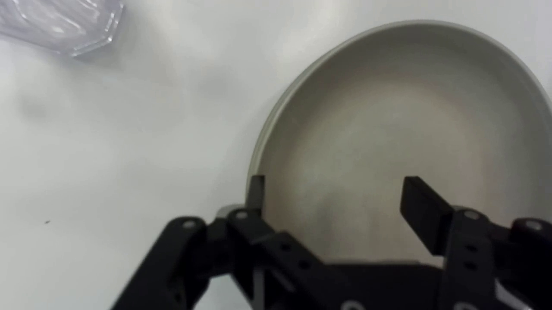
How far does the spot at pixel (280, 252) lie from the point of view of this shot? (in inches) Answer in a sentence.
From the viewpoint of this photo, the spot at pixel (280, 252) is 3.6 inches away.
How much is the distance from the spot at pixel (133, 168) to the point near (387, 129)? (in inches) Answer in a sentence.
The point near (387, 129) lies at a distance from the spot at pixel (133, 168) of about 7.2 inches.
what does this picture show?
it's a close view of a black robot gripper over an empty-looking round grey dish on a white surface, with part of a clear plastic item in the corner.
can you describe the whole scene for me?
a black gripper reaches in from the bottom of the view, over a round, shallow grey dish that looks empty. the dish sits on a shiny white surface. part of a clear plastic object shows in the top left corner.
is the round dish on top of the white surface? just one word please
yes
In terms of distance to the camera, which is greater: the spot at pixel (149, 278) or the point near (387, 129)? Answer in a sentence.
Of the spot at pixel (149, 278) and the point near (387, 129), the more distant from the viewpoint is the point near (387, 129).
